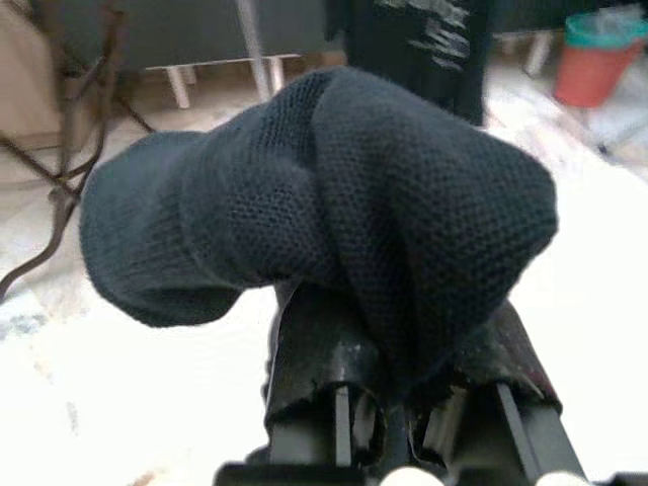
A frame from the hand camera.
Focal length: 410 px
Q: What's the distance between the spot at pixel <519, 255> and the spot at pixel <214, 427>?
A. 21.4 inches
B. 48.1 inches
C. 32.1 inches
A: C
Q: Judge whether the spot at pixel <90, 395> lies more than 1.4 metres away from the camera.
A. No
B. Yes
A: A
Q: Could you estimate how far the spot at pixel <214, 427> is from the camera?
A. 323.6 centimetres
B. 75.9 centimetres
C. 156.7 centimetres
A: B
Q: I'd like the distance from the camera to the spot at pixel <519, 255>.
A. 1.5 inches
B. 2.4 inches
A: B
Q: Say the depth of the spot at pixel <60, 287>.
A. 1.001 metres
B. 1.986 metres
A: A
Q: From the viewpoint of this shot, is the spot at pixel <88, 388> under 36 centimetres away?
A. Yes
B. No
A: B
